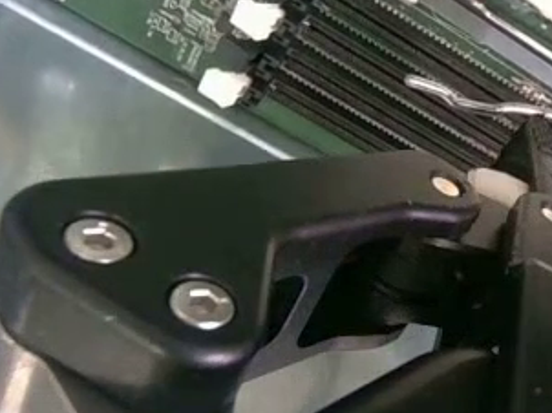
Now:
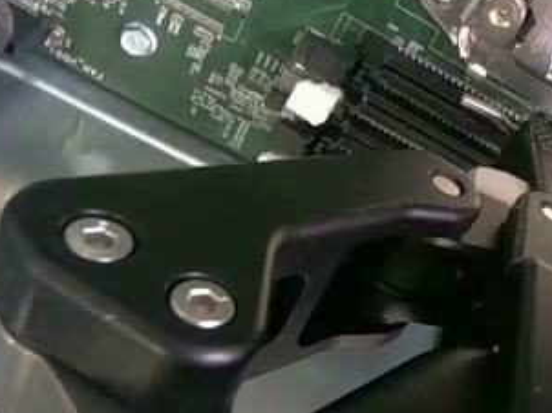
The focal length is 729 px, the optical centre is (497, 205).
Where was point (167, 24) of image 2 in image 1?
out of view
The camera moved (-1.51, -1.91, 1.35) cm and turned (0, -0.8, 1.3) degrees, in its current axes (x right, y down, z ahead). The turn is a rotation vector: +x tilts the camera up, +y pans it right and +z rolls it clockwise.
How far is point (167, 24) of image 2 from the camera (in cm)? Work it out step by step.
In image 1: out of view, so can't triangulate
Depth ≈ 15.9 cm
